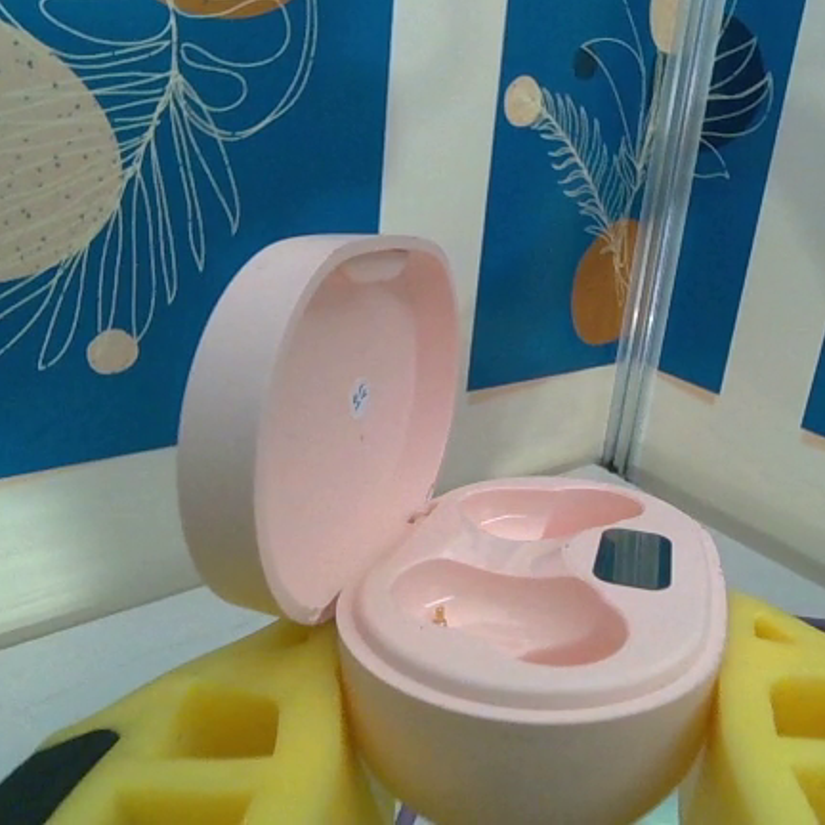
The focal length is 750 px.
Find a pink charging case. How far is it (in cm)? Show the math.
Pixel: (533, 623)
Endpoints: (216, 309), (669, 790)
Span in pixels = sqrt((669 - 216)^2 + (790 - 309)^2) = 661 px
Actual span: about 6.0 cm
Depth = focal length * actual span / span in pixels = 750 * 6.0 / 661 = 6.8 cm
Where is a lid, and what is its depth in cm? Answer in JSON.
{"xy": [321, 380], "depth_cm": 8.2}
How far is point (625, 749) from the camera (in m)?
0.062
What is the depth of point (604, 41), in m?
0.807
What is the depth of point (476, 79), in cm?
71.2
